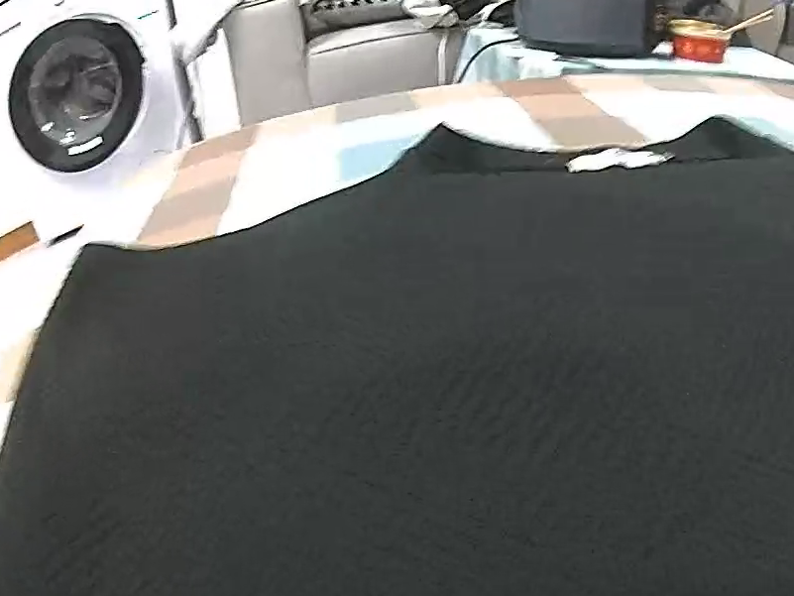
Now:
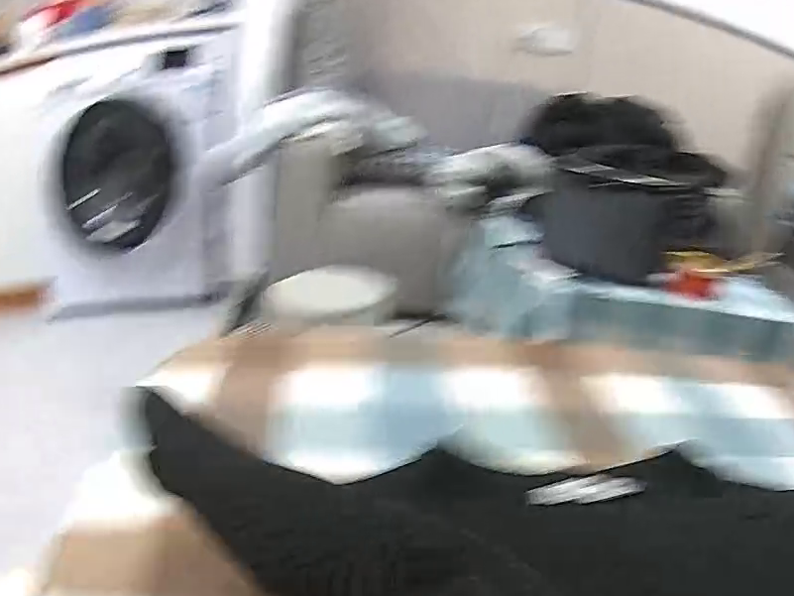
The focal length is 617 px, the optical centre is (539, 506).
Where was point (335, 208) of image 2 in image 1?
[302, 61]
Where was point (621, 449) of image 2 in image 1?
[635, 142]
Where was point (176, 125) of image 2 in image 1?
[121, 31]
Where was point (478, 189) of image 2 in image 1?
[448, 8]
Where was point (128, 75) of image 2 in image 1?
[62, 3]
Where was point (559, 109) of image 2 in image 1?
out of view
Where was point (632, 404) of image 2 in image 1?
[642, 110]
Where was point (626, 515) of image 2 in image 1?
[650, 171]
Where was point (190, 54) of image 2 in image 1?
out of view
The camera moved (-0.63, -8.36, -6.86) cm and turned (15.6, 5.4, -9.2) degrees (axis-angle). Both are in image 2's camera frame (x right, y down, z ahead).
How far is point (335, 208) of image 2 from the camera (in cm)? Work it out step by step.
In image 1: (302, 61)
Lens distortion: too large to triangulate
Depth ≈ 156.5 cm
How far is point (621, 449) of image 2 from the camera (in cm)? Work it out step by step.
In image 1: (635, 142)
Lens distortion: too large to triangulate
Depth ≈ 48.4 cm
